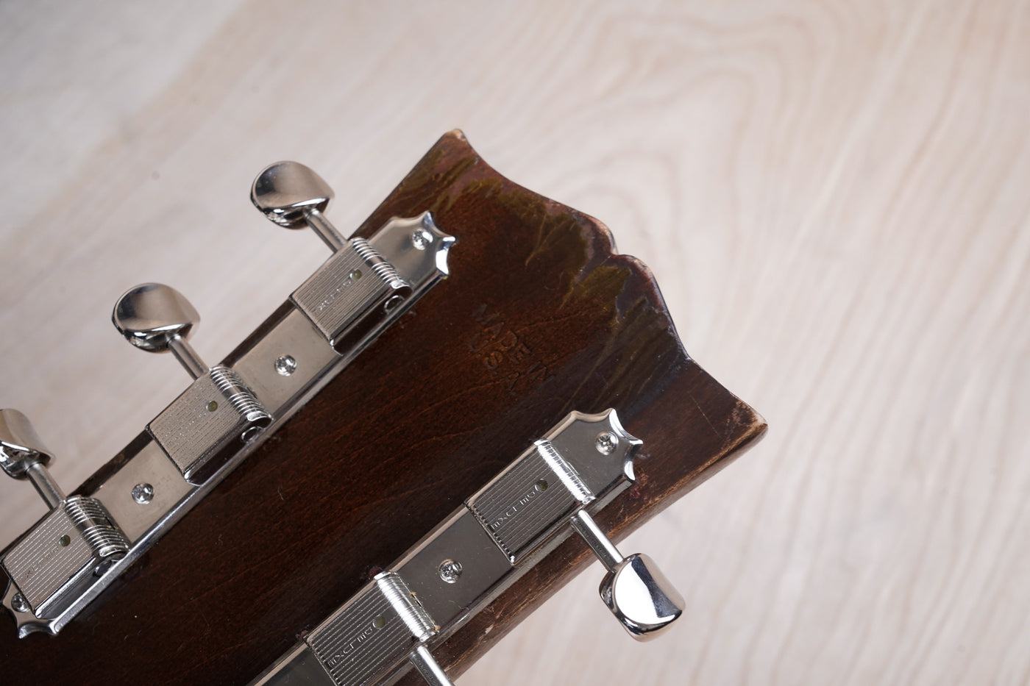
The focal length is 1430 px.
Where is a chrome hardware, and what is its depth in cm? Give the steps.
Position in the image: (507, 551)
Endpoints: (260, 684), (630, 480)
Size in the image = √((630 - 260)² + (684 - 480)²) = 423 px
Physical size ≈ 8.5 cm
Depth = focal length × physical size / size in the image = 1430 × 8.5 / 423 = 28.7 cm
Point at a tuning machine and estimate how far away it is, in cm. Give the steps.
Position in the image: (208, 395)
Endpoints: (140, 285), (226, 459)
Size in the image = √((226 - 140)² + (459 - 285)²) = 194 px
Physical size ≈ 4.2 cm
Depth = focal length × physical size / size in the image = 1430 × 4.2 / 194 = 31.0 cm
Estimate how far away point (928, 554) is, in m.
0.395
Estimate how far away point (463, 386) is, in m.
0.306
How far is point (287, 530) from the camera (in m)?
0.306
